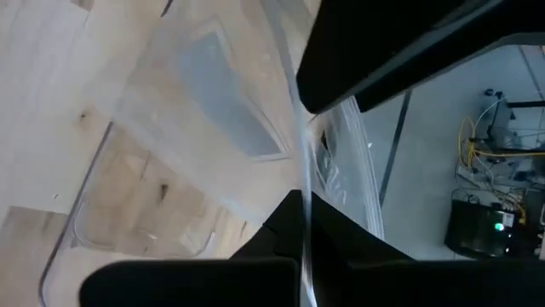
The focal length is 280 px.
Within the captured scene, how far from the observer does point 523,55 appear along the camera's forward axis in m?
3.302

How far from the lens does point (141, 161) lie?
28.7 centimetres

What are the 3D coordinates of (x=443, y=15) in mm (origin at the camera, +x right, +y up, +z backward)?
(30, 25, -50)

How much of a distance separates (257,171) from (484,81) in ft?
11.106

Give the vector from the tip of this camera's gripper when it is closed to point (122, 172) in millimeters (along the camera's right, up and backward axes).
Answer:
(-168, 0, -168)

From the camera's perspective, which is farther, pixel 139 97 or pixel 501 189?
pixel 501 189

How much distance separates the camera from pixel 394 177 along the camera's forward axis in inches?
80.95

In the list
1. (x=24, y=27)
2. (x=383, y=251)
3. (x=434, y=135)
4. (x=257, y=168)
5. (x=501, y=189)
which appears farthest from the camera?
(x=501, y=189)

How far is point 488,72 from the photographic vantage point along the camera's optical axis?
9.436 ft

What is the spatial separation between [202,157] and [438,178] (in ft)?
8.682

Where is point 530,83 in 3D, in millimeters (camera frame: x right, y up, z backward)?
(3214, 899, -3487)

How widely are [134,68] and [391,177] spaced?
2021 mm

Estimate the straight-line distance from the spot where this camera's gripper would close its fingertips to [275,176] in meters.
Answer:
0.282

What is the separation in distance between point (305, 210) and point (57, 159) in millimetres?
262

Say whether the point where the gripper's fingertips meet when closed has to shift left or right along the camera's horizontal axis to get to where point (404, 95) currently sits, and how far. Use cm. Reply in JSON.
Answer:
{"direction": "right", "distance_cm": 92.9}

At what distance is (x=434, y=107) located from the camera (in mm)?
2316

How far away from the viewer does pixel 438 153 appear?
242.4 centimetres

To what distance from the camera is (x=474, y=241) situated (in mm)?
2484

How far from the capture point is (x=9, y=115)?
225 mm

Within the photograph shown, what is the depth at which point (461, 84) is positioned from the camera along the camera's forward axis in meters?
2.573

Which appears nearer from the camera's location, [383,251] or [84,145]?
[383,251]

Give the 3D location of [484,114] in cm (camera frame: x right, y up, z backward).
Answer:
(219.8, 42.2, -290.3)

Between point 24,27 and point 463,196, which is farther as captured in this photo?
point 463,196

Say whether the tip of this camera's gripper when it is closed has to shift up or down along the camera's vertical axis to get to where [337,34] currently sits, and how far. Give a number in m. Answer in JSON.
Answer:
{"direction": "up", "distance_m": 0.048}

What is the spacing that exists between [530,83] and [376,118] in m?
3.088

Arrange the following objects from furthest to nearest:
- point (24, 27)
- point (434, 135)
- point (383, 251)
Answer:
point (434, 135) > point (24, 27) > point (383, 251)

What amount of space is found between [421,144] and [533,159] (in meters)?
1.324
